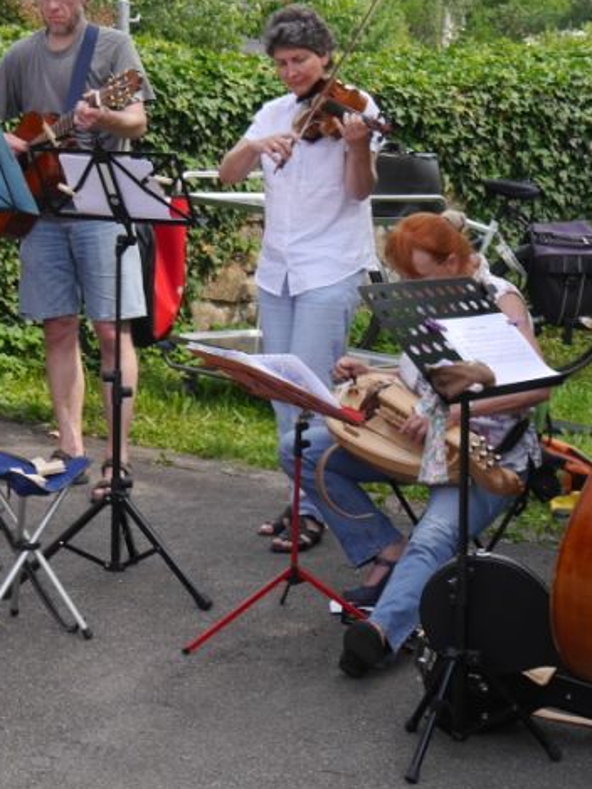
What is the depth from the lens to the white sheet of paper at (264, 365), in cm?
518.4
